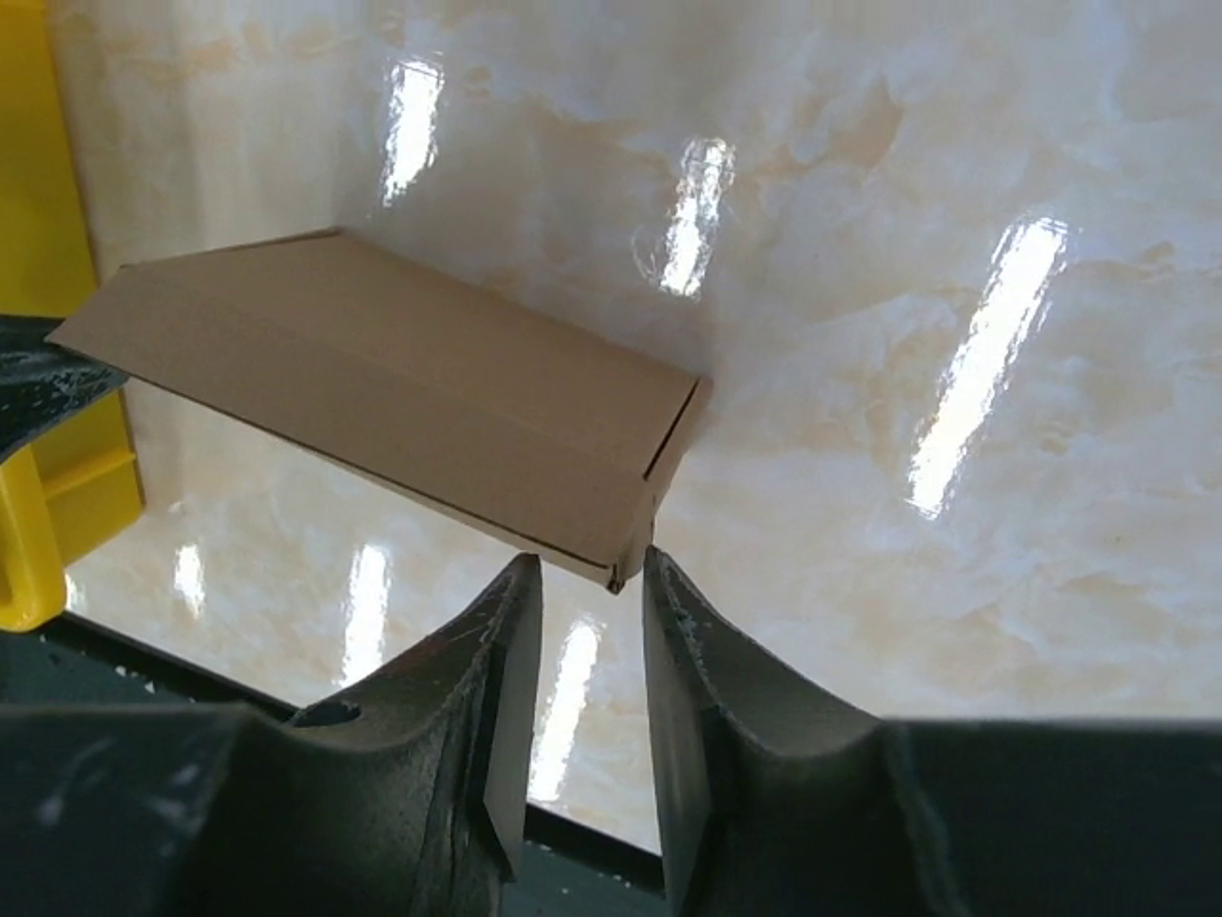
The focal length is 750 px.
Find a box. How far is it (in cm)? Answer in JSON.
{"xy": [527, 428], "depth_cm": 15.5}
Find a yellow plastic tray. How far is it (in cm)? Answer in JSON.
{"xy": [69, 488], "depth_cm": 25.8}
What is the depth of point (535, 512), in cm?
14.1
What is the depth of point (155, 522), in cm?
31.0
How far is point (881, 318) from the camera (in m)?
0.207
